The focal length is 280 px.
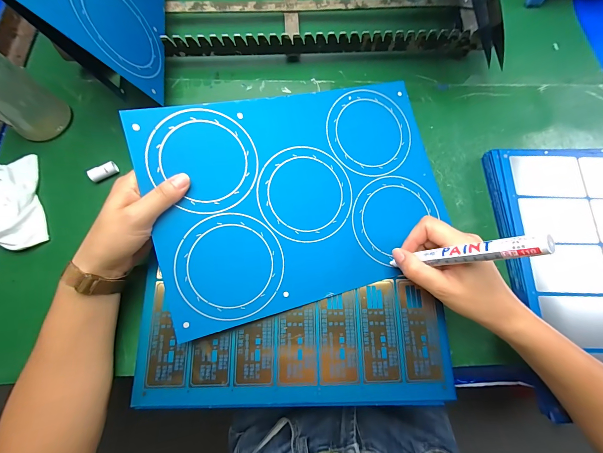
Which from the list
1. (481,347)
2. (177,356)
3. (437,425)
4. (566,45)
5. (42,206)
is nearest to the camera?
(177,356)

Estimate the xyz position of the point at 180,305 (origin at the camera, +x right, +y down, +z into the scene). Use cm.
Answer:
(-11.2, 7.3, 25.7)

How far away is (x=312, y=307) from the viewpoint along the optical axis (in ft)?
0.936

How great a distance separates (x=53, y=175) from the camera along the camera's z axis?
35.5cm

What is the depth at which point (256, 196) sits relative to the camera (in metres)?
0.283

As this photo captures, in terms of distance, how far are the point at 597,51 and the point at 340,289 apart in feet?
1.753

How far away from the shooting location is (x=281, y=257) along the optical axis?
0.921ft

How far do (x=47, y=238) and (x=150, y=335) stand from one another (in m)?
0.185

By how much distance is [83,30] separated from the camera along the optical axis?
0.859ft

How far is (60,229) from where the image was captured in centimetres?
33.9

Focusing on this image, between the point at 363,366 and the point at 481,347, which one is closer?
the point at 363,366

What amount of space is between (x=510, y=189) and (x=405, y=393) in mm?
261

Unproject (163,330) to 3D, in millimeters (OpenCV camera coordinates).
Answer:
(-136, 103, 277)

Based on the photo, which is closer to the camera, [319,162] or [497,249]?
[497,249]

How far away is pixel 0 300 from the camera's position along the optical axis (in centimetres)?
35.3

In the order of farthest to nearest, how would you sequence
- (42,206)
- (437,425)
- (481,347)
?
(437,425) → (42,206) → (481,347)

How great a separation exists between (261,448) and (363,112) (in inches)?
17.49

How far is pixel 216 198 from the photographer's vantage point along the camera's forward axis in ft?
0.898

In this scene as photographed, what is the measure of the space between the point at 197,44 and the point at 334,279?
343 mm

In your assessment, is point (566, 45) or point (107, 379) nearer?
point (107, 379)

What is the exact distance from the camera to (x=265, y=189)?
0.935 ft

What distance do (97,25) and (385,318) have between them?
0.410 meters

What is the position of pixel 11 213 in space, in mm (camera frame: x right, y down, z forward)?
(-327, -14, 315)
